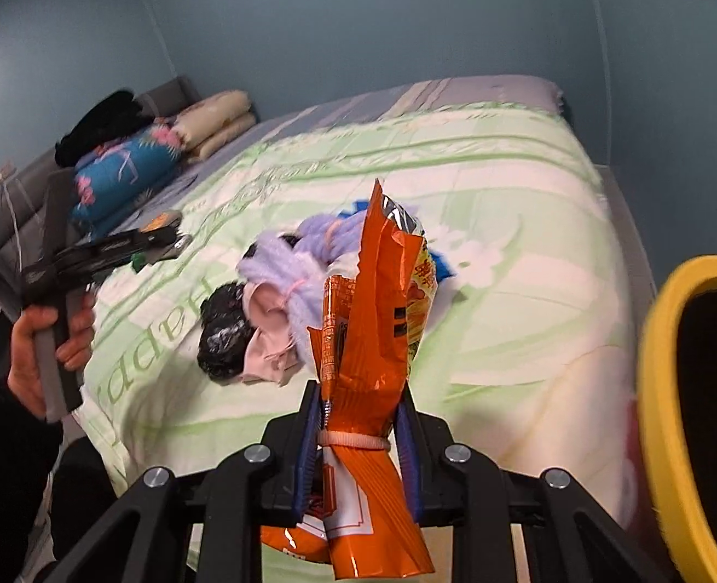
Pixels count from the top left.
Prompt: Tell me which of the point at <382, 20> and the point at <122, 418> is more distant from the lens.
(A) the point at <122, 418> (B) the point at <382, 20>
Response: B

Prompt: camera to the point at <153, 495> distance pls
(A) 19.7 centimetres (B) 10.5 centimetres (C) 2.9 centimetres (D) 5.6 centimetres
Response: D

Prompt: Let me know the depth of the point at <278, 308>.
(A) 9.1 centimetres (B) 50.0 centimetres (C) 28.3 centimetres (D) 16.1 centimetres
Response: C

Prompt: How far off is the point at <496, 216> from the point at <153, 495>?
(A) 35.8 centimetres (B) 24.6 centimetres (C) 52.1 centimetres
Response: A

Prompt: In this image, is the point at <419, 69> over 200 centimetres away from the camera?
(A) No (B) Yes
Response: A

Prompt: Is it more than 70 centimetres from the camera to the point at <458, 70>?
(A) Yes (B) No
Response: A

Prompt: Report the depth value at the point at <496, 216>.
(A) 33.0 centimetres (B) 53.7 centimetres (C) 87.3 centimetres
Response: A

